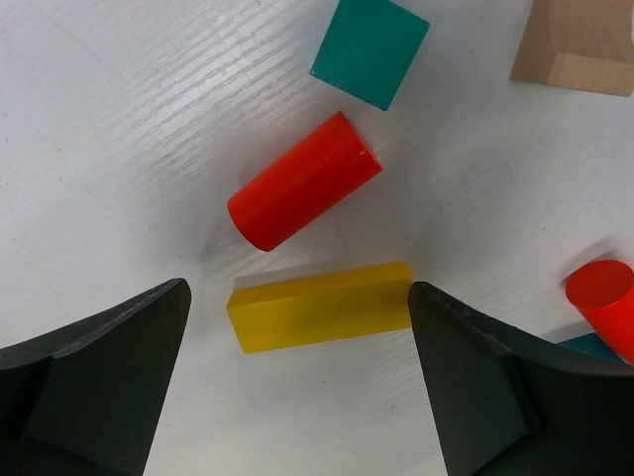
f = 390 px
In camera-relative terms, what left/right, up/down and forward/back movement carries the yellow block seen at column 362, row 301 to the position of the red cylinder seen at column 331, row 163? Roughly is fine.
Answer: Left 14 millimeters, up 48 millimeters and back 33 millimeters.
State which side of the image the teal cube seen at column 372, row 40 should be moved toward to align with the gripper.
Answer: Left.
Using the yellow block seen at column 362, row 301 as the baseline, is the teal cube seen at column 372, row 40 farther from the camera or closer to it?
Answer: Closer.
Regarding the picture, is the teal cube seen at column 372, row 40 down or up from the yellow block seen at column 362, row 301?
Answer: Up.
